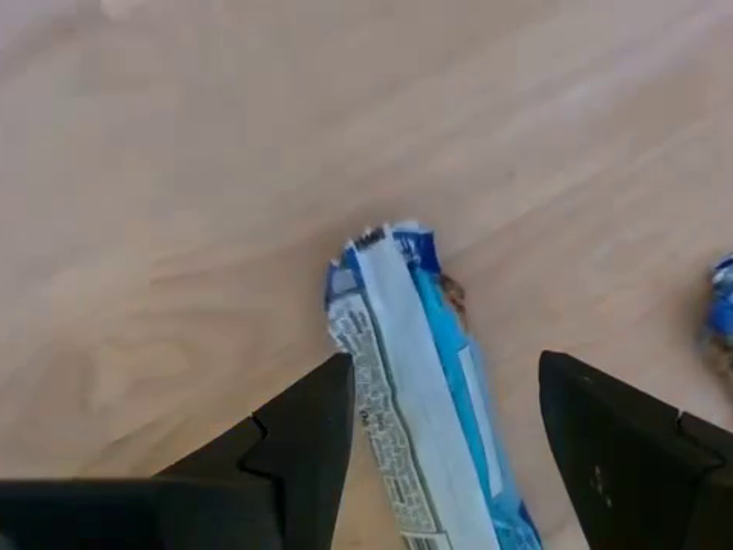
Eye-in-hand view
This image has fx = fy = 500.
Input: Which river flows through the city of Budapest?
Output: The Danube flows through Budapest.
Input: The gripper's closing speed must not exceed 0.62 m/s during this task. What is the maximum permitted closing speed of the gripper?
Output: 0.62 m/s
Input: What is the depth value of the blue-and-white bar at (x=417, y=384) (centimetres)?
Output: 13.9 centimeters
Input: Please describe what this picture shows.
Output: A blue-and-white wrapped bar lies on a light wood-grain surface between two black gripper jaws, with part of another blue-wrapped item visible at the right edge.
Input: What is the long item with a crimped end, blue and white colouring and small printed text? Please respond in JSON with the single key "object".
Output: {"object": "wrapped bar"}
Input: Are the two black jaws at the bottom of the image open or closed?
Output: The jaws are open.
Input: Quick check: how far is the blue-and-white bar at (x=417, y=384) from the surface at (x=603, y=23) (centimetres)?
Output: 12.0 centimeters
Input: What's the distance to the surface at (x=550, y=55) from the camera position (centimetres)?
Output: 14.4 centimeters
